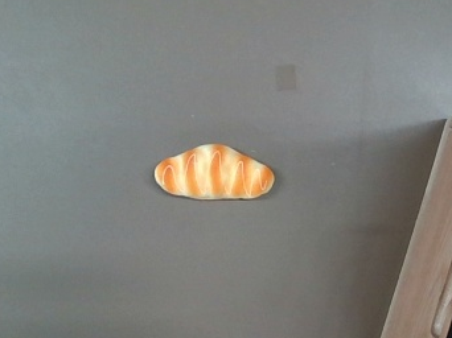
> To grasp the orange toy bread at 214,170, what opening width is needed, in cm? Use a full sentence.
Side to side, the width of the orange toy bread at 214,170 is about 6.2 centimeters.
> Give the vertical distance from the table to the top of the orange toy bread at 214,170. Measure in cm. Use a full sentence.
Measured up from the table, the highest point of the orange toy bread at 214,170 is at 3.5 centimeters.
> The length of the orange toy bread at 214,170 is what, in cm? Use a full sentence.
Measured along its longest side, the orange toy bread at 214,170 is about 13.1 centimeters.
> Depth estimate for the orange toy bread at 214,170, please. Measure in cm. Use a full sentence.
The camera is separated from the orange toy bread at 214,170 by 57.7 centimeters.
